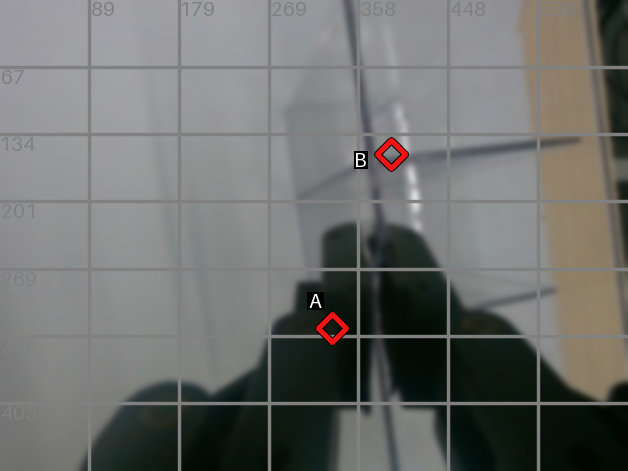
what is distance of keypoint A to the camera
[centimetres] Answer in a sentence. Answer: It's about 7.1 cm away.
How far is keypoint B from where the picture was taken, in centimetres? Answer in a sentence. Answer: It's about 20.4 cm away.
